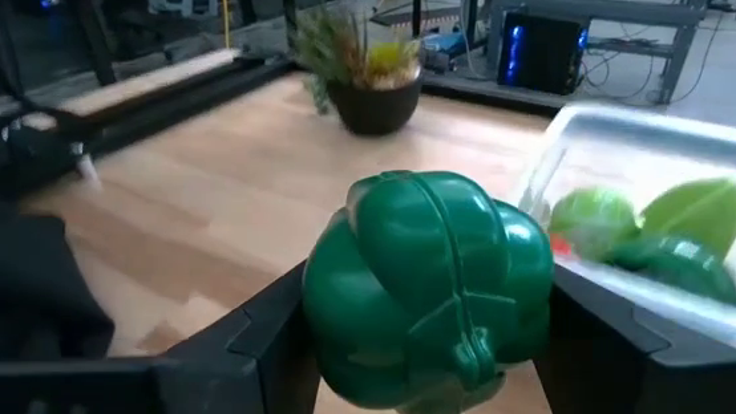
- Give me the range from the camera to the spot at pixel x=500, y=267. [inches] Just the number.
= 2.7
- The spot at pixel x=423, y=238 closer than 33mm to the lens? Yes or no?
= No
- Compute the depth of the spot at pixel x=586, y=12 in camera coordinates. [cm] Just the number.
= 270.5
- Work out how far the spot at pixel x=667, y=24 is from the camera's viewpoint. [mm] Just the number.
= 2533
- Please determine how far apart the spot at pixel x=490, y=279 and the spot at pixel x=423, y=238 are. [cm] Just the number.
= 1.3
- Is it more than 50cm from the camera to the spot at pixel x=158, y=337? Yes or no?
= No
